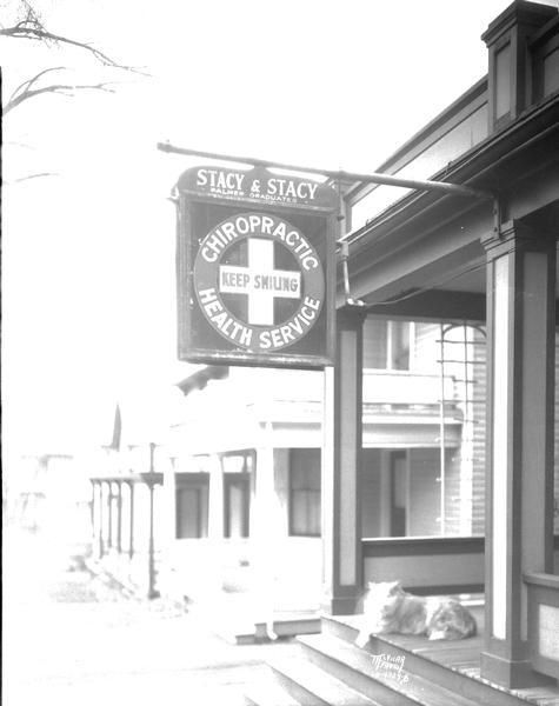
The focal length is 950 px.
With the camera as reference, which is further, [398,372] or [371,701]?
[398,372]

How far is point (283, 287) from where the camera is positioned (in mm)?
5840

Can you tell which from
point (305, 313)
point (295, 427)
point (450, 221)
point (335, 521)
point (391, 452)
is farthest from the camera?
point (391, 452)

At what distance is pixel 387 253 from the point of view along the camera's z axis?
8.58 metres

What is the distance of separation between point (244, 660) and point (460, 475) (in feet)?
18.2

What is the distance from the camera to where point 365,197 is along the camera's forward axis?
368 inches

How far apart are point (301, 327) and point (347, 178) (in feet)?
3.48

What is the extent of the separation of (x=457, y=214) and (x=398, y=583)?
3.45 meters

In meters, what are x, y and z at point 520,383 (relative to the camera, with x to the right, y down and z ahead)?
(1.67, 0.21, 6.53)

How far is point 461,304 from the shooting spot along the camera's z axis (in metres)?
10.2

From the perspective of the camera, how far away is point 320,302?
233 inches

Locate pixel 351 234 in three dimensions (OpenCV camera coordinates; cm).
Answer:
(66, -108, 866)

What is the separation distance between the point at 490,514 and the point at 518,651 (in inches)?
36.7

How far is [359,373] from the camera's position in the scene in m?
10.1

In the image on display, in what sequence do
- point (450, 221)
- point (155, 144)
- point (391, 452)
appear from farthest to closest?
point (391, 452), point (450, 221), point (155, 144)

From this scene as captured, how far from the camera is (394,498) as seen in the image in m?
18.5

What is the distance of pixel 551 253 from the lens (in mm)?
6641

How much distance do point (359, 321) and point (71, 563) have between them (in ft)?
60.8

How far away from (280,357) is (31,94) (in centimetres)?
281

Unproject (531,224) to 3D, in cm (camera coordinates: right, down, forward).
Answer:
(175, -90, 657)

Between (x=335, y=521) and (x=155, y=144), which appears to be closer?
(x=155, y=144)

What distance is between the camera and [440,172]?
6969 mm

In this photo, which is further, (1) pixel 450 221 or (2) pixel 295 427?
(2) pixel 295 427
